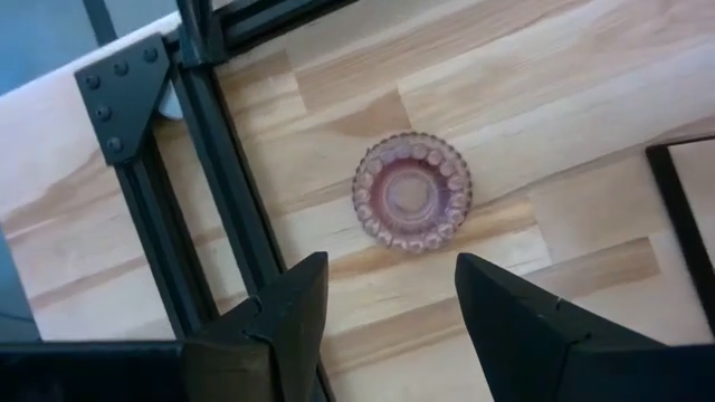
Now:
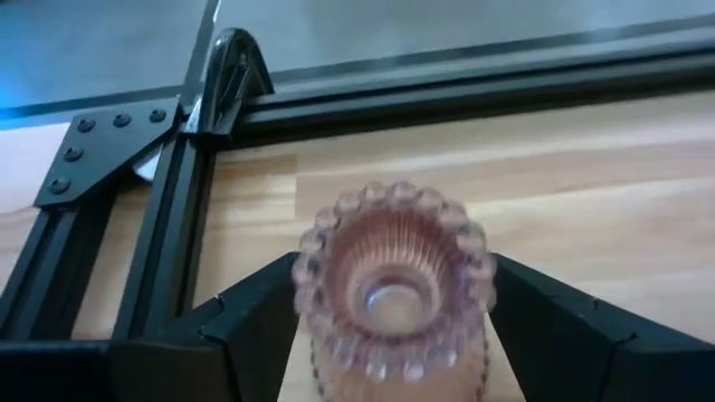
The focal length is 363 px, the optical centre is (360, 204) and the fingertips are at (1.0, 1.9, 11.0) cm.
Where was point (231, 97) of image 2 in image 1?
[207, 15]
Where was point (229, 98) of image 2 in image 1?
[206, 17]
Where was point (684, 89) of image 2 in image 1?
out of view
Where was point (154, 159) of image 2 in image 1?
[172, 96]
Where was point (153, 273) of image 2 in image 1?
[229, 192]
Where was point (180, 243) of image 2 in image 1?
[234, 162]
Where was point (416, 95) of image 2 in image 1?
out of view
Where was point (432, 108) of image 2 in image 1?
out of view
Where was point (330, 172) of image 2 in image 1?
[320, 61]
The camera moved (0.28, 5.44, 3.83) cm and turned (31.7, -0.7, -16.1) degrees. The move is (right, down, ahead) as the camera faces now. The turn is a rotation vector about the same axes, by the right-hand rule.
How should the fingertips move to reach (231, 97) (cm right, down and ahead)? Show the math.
Match in image 1: (207, 15)
Lens distortion: small
Corrected for the turn = (207, 15) rotated by (-31.7, 0.7, 16.1) degrees = (256, 200)
Disparity in y = 200 - 97 = 103 px
Pixels from centre = 200 - 204 = -4 px
Depth = (focal length * move down - pixels from centre * move ahead) / disparity = (363 * 5.44 - (-4) * 3.83) / 103 = (1974.72 - (-15.32)) / 103 = 1990.04 / 103 = 19.3 cm
Right of the camera = (x - centre x) * depth / focal length = (231 - 360) * 19.3 / 363 = -6.9 cm
Down from the camera = (y - centre y) * depth / focal length = (97 - 204) * 19.3 / 363 = -5.7 cm
Offset = (right, down, depth) - fingertips = (-6.9, -5.7, 19.3) - (1.0, 1.9, 11.0) = (-7.9, -7.6, 8.3) cm
Would closing now pinch that exact spot? no
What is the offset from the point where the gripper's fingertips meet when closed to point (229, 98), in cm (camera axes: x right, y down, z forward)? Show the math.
Match in image 1: (206, 17)
Lens distortion: small
Corrected for the turn = (206, 17) rotated by (-31.7, 0.7, 16.1) degrees = (255, 201)
Disparity in y = 201 - 98 = 103 px
Pixels from centre = 201 - 204 = -3 px
Depth = (focal length * move down - pixels from centre * move ahead) / disparity = (363 * 5.44 - (-3) * 3.83) / 103 = (1974.72 - (-11.49)) / 103 = 1986.21 / 103 = 19.3 cm
Right of the camera = (x - centre x) * depth / focal length = (229 - 360) * 19.3 / 363 = -7.0 cm
Down from the camera = (y - centre y) * depth / focal length = (98 - 204) * 19.3 / 363 = -5.6 cm
Offset = (right, down, depth) - fingertips = (-7.0, -5.6, 19.3) - (1.0, 1.9, 11.0) = (-8.0, -7.5, 8.3) cm
Would closing now pinch that exact spot? no
